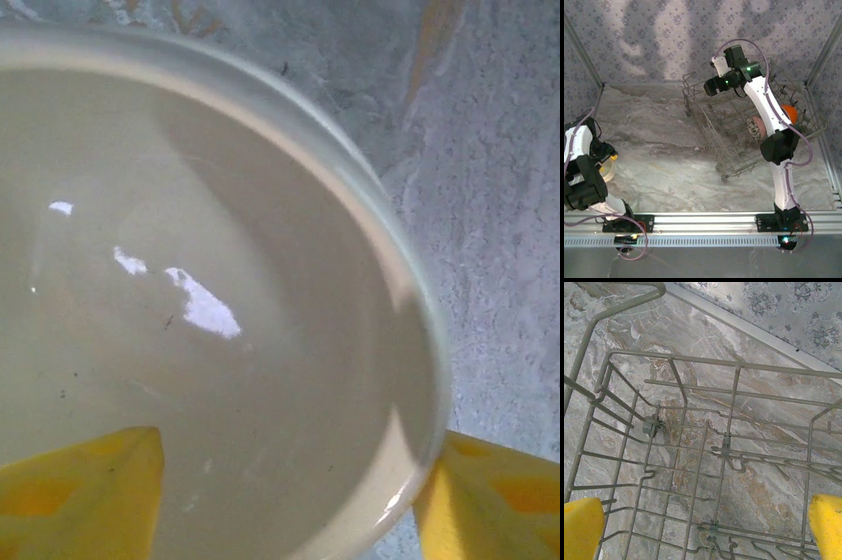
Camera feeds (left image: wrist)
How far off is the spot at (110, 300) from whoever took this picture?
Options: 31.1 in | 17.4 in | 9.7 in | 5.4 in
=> 5.4 in
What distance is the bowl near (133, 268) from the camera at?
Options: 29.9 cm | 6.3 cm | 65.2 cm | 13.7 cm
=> 13.7 cm
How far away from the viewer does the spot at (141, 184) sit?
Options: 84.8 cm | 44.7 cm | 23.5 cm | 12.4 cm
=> 12.4 cm
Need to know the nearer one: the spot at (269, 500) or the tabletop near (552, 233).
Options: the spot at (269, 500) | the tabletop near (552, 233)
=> the spot at (269, 500)
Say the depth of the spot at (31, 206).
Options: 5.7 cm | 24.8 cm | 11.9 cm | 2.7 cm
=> 11.9 cm
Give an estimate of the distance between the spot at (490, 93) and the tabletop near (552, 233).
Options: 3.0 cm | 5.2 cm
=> 5.2 cm
